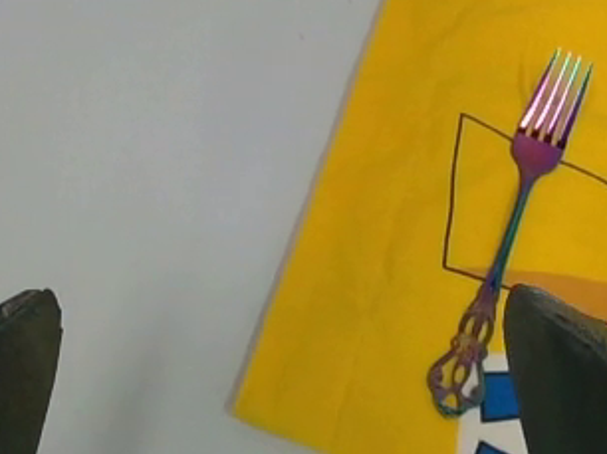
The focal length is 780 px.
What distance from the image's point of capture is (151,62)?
16.65 inches

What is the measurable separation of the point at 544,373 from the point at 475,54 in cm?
33.5

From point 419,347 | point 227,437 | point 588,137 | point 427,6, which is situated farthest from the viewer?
point 427,6

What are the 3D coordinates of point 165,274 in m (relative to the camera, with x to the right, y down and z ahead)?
(-0.065, 0.022, 0.363)

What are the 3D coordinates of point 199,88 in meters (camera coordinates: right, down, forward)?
(-0.056, -0.075, 0.415)

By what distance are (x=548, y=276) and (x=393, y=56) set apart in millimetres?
148

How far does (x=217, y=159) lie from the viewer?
395 millimetres

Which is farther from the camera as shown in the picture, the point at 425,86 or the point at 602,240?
the point at 425,86

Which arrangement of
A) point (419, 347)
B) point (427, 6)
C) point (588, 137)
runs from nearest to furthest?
point (419, 347) → point (588, 137) → point (427, 6)

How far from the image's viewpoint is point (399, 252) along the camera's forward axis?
1.228 ft

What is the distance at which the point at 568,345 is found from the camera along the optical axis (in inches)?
4.65

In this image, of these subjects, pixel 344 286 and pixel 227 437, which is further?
pixel 344 286

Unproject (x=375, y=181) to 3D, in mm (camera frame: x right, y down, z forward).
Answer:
(36, -23, 393)

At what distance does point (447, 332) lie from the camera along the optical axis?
357 millimetres

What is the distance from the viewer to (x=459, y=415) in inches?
13.35

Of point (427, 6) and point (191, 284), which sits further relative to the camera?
point (427, 6)

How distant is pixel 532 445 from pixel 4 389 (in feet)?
0.290

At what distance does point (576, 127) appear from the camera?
16.38 inches

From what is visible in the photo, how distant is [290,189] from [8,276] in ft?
0.463

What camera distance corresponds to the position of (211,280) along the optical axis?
362 millimetres

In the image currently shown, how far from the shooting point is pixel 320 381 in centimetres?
34.3

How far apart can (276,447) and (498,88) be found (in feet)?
0.746

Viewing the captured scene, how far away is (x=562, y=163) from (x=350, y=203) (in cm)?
11.5
